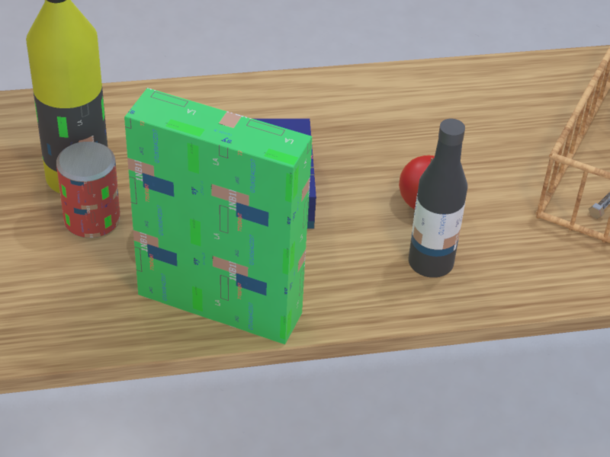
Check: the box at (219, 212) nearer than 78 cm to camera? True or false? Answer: False
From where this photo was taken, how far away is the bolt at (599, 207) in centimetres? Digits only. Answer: 175
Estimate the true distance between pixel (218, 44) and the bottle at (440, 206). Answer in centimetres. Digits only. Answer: 199
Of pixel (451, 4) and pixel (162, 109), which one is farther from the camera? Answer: pixel (451, 4)
